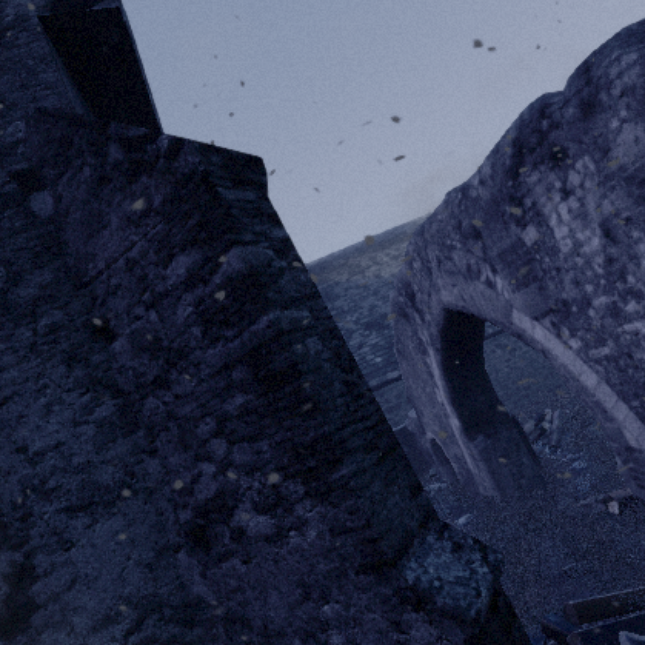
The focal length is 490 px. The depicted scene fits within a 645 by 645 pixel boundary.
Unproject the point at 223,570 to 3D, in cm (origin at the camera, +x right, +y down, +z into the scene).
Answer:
(-62, 150, 305)

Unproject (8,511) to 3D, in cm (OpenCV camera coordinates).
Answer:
(-211, 126, 318)

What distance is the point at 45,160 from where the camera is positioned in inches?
139

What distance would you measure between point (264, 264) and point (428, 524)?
175 centimetres

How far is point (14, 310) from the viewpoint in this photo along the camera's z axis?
3.42m

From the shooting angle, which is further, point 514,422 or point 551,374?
point 551,374

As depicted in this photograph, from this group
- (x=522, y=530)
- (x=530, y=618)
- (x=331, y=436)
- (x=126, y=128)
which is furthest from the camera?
(x=522, y=530)

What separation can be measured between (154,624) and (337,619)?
4.26 ft

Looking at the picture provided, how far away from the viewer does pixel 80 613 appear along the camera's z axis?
10.3 feet

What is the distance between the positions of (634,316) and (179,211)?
3274mm

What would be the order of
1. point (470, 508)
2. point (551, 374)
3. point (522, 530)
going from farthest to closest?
point (551, 374)
point (470, 508)
point (522, 530)

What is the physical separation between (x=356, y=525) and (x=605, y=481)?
7175 millimetres

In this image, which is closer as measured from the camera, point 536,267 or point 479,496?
point 536,267

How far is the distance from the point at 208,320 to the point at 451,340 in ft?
20.0

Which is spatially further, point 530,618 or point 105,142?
point 530,618

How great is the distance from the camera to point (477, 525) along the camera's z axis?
909 cm

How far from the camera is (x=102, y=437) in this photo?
3.33m

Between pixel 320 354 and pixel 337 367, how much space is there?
0.15m

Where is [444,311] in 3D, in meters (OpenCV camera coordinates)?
(1.77, -0.18, 7.52)

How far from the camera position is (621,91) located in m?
3.02

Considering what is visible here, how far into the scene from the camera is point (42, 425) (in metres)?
3.30

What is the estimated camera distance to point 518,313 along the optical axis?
5.30 metres

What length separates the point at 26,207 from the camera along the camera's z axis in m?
3.56
